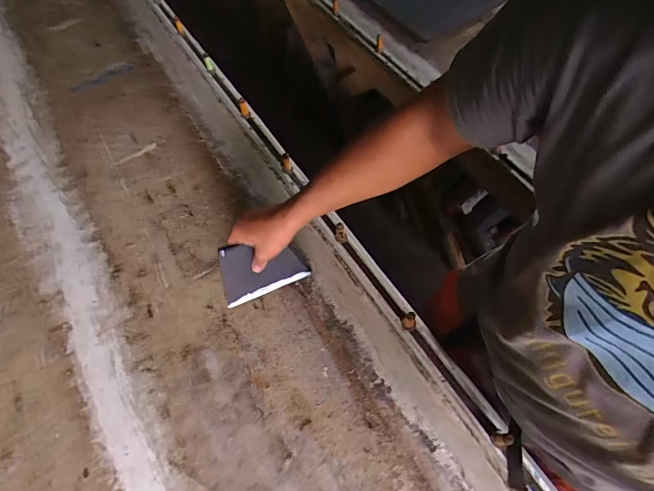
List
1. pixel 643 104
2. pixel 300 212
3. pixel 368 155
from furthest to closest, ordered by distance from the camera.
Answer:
pixel 300 212 → pixel 368 155 → pixel 643 104

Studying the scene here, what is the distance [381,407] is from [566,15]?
1.682 feet

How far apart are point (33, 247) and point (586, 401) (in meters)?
0.904

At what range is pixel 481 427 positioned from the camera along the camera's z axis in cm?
51.8

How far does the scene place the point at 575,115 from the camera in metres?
0.253

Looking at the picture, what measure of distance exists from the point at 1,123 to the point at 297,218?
834 mm

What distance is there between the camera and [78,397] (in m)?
0.619

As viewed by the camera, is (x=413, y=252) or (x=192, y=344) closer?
(x=192, y=344)

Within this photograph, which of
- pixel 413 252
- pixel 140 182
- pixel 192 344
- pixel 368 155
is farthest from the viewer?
pixel 413 252

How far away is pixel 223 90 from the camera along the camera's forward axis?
88.5 cm

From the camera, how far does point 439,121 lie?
44.5 cm

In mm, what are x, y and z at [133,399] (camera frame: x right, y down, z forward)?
(-302, 241, 611)

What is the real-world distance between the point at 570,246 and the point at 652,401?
0.448 ft

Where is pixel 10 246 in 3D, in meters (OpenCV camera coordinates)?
(-0.611, 0.003, 0.755)

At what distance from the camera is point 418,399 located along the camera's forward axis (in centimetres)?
57.7

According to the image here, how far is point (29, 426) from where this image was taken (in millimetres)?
599

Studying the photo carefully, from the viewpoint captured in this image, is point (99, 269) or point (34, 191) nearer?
point (99, 269)

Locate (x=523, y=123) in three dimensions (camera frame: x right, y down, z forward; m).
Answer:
(0.153, -0.095, 0.305)

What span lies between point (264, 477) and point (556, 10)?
606 millimetres

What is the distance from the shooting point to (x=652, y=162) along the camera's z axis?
22.1 centimetres

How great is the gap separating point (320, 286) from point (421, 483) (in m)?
0.322

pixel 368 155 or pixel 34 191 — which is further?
pixel 34 191

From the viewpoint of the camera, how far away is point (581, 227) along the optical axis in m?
0.275
